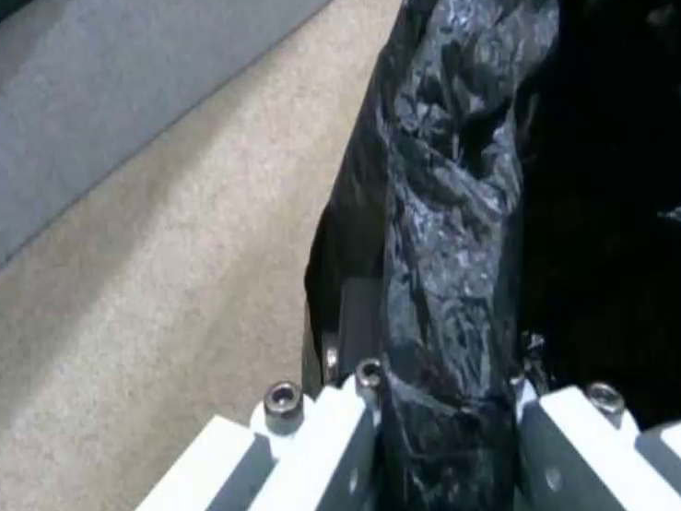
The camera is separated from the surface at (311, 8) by 26.9 inches.
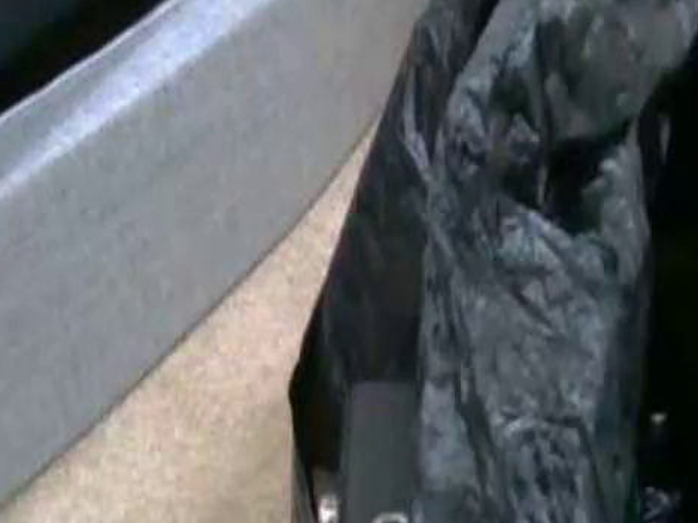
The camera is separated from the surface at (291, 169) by 25.0 inches.
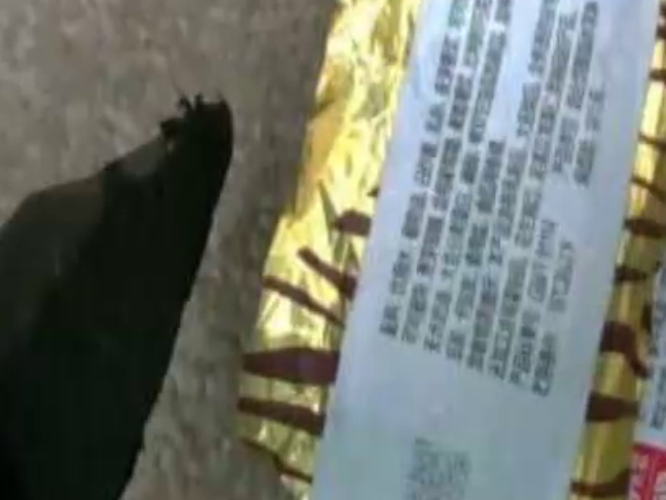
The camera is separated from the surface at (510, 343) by 4.4 inches.
